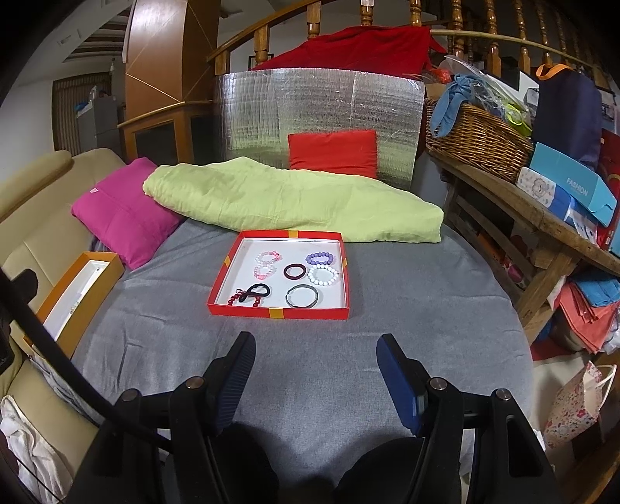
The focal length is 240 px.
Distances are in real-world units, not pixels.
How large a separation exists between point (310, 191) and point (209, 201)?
0.960ft

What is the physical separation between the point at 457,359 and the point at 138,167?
3.579 ft

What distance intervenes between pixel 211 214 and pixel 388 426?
62.8cm

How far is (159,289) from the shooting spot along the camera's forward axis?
1.543 feet

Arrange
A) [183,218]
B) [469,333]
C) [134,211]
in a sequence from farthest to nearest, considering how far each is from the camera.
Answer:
[183,218]
[134,211]
[469,333]

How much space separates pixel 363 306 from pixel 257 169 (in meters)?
0.652

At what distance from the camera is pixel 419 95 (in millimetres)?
770

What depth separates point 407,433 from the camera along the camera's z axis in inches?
10.56

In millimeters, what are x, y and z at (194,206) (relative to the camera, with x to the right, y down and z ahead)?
(-331, -184, 583)

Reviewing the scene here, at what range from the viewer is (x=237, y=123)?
97.7 centimetres

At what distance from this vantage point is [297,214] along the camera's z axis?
24.71 inches

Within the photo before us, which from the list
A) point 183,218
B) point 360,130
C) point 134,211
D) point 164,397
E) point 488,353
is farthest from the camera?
point 360,130

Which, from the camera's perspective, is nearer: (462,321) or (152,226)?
(462,321)

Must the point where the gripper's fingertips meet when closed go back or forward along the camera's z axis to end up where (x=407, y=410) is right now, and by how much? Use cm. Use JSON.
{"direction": "back", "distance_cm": 5.9}

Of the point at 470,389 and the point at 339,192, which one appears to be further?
the point at 339,192

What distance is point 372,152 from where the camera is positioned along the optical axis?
970 millimetres

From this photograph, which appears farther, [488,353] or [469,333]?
[469,333]

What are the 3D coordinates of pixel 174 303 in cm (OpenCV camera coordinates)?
(-29.8, 6.4, 44.2)

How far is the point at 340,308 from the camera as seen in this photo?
447mm

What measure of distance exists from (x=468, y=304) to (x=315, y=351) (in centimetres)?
36.7

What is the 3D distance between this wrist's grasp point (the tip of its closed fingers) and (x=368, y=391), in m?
0.251

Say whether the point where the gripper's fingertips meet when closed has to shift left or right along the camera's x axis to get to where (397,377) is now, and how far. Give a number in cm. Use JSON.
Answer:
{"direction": "right", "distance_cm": 3.2}

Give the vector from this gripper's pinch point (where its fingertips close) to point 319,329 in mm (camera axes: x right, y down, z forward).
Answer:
(7, 62, 281)

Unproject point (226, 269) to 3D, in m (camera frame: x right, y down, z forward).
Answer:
(-0.198, -0.009, 0.516)

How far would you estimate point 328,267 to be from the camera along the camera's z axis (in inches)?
20.98

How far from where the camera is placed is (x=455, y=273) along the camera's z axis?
0.547 m

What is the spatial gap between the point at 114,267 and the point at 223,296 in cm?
36.3
